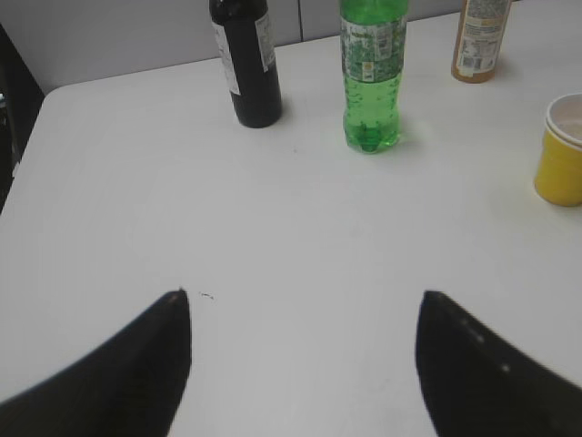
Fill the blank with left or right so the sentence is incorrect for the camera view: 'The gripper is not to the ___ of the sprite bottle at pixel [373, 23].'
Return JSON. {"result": "left"}
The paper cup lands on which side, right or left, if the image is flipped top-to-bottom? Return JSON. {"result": "right"}
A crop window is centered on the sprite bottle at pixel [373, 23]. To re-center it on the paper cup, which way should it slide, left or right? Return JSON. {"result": "right"}
